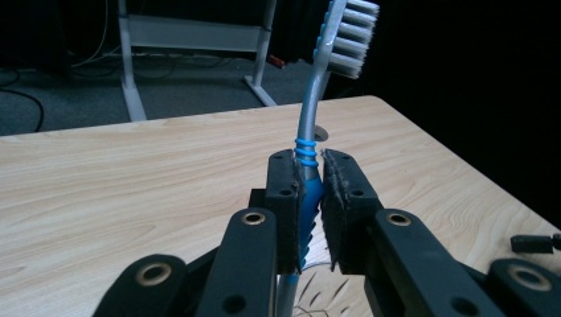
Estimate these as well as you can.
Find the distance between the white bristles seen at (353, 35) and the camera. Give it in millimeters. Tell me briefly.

93 mm.

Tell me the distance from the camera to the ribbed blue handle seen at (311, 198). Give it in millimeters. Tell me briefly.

Roughly 95 mm from the viewpoint.

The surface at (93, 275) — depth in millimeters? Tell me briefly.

Depth: 234 mm.

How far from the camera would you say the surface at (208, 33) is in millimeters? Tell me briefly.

It's about 1515 mm away.

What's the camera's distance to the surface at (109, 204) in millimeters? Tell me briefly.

Approximately 286 mm.

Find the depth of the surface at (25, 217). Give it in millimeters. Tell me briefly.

Depth: 256 mm.

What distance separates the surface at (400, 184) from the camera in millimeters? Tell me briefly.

Its depth is about 424 mm.

